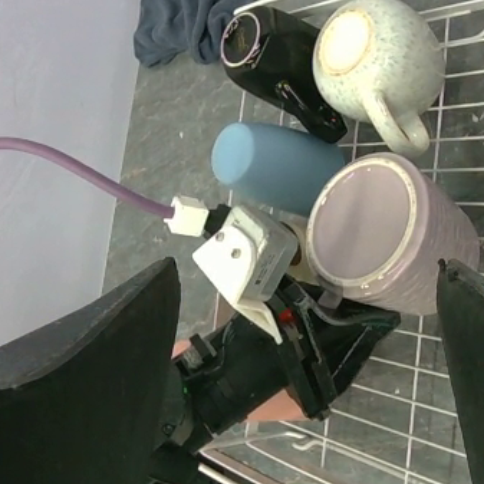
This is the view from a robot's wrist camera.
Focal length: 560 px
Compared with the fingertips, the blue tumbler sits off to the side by 2.7 cm left.
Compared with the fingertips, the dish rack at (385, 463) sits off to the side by 6.6 cm right.
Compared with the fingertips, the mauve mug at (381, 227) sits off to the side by 4.7 cm right.
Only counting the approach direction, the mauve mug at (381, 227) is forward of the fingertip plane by 14.2 cm.
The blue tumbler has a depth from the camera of 45.7 cm.
